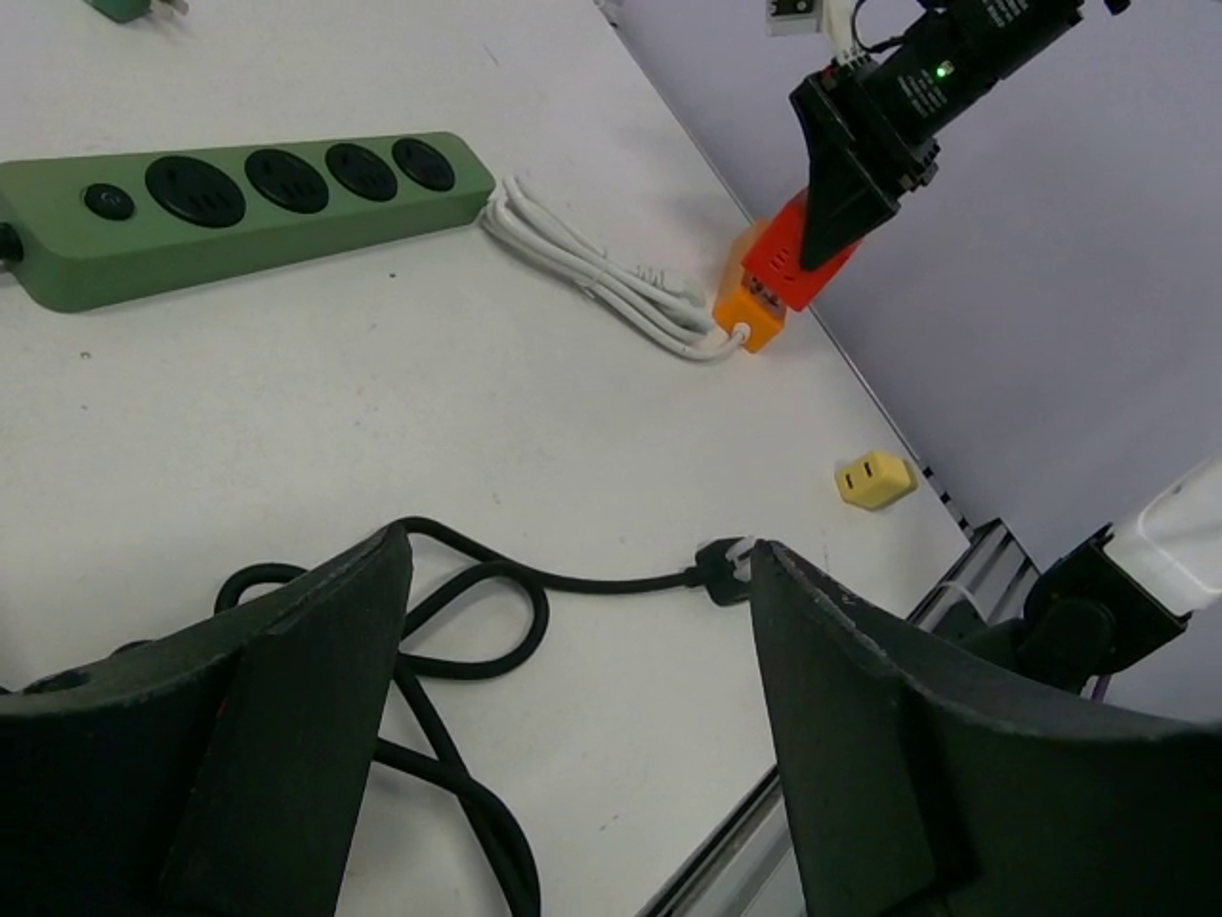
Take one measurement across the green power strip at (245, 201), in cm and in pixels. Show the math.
Real span ≈ 5.5 cm
Edge pixels: (242, 148), (250, 272)
Apparent span = √((250 - 242)² + (272 - 148)²) = 124 px
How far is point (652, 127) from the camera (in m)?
0.711
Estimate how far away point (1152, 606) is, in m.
0.400
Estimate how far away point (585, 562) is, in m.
0.369
